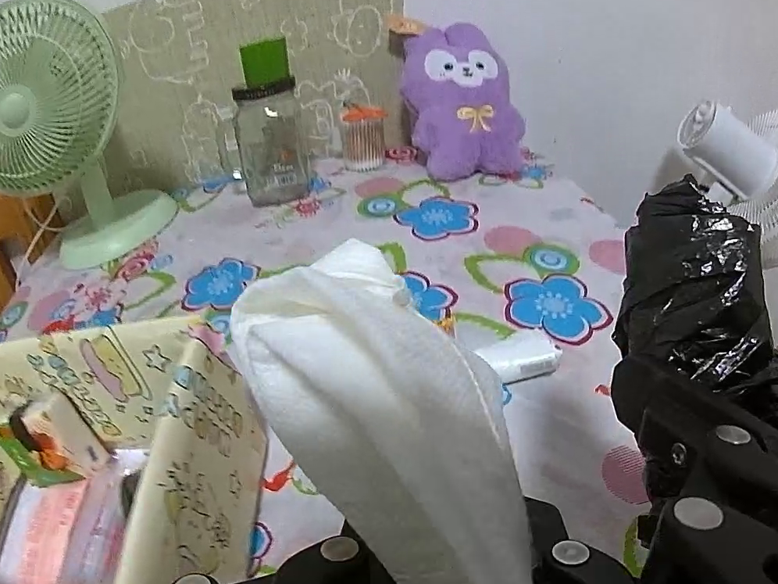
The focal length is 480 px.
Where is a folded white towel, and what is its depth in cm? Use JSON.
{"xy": [390, 414], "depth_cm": 6.9}
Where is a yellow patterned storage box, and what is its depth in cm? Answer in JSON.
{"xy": [194, 414], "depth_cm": 17.1}
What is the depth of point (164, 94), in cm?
49.9
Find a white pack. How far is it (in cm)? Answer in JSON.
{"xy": [522, 360], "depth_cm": 28.8}
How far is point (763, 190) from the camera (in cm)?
59.2
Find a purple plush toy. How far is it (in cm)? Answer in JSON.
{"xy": [464, 102], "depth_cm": 50.5}
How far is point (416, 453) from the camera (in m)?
0.070
